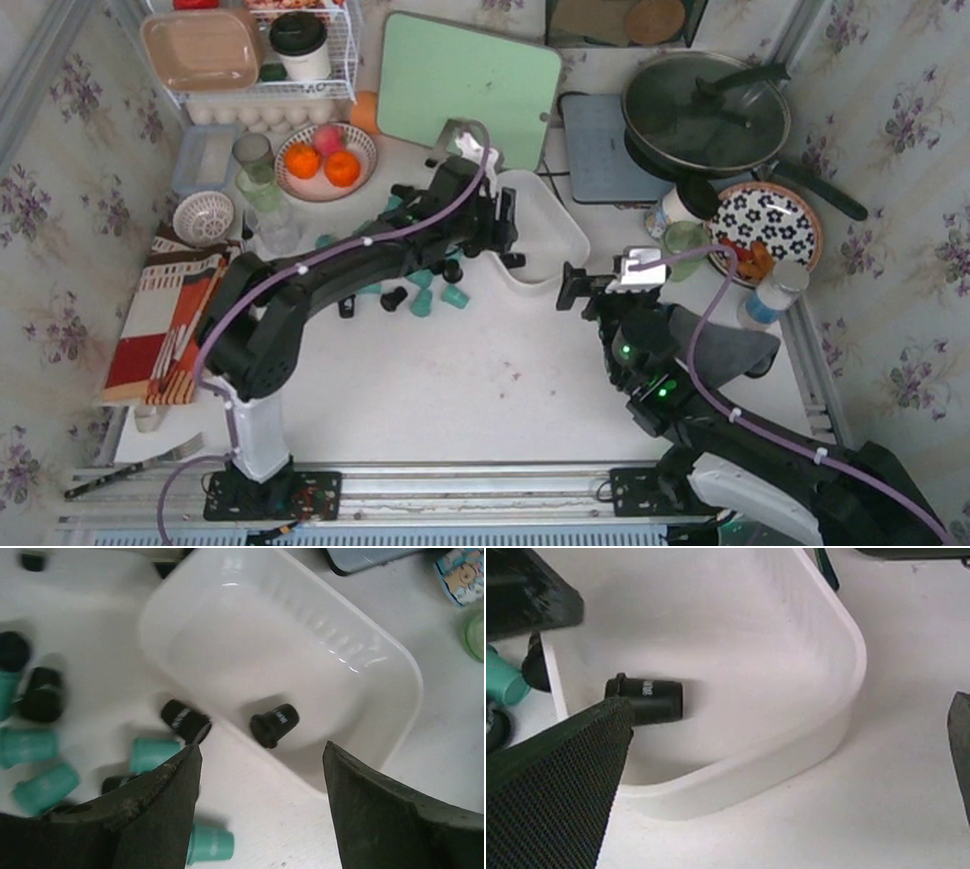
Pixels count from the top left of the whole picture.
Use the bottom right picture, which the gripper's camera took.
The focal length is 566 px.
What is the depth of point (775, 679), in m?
0.363
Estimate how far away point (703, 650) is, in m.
0.385
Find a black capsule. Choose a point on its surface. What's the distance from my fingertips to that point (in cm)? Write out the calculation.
Where the fingertips would meet: pixel (768, 712), depth ≈ 14.9 cm
Black capsule: pixel (646, 697), depth ≈ 33.2 cm
Ahead = object depth - fingertip depth = 33.2 - 14.9 = 18.3 cm
Right of the fingertips ≈ -7.9 cm
Down from the fingertips ≈ 1.3 cm
Straight-line distance = sqrt(ahead^2 + right^2 + down^2) = sqrt(18.3^2 + (-7.9)^2 + 1.3^2) = 20.0 cm
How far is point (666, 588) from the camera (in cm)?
42.7
